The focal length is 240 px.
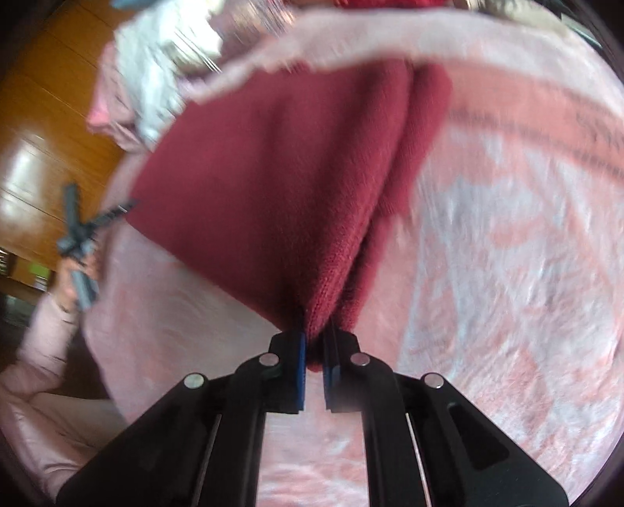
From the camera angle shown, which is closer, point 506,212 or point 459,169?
point 506,212

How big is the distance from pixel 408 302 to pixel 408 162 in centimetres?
9.9

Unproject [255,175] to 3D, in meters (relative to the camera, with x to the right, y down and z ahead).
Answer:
(-0.056, -0.078, 0.220)

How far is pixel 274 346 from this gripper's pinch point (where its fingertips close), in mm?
43

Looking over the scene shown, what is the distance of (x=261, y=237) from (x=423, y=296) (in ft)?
0.424

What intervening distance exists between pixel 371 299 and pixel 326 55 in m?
0.388

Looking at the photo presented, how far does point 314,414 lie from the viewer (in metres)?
0.137

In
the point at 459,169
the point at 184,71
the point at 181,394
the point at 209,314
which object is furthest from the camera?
the point at 184,71

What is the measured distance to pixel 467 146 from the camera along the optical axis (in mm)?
148

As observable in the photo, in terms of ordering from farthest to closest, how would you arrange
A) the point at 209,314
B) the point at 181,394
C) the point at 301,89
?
the point at 301,89 → the point at 209,314 → the point at 181,394

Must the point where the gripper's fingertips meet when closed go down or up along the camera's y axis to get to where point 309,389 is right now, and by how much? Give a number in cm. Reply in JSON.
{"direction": "down", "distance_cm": 5.3}

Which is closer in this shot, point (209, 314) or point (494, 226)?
point (494, 226)

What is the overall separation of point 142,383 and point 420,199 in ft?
1.287

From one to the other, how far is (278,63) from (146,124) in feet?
1.153

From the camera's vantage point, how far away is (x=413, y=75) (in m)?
0.163

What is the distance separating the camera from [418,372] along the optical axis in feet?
0.397

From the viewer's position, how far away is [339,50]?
0.933ft

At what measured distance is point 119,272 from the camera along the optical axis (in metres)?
0.353

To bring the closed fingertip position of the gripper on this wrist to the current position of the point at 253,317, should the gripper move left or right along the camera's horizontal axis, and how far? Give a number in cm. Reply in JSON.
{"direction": "left", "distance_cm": 4.8}

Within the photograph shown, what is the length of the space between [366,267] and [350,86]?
193 mm

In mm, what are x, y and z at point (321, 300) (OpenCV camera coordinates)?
(5, 23, 127)

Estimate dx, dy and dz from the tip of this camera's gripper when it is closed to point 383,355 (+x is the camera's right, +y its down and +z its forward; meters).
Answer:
(0.043, 0.024, 0.005)

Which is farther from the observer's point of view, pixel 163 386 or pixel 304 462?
pixel 163 386

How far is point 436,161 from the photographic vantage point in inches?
6.19

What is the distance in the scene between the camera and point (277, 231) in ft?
0.603

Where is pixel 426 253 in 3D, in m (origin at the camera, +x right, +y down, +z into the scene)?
(0.074, -0.002, 0.143)

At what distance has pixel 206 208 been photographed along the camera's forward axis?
24.2cm
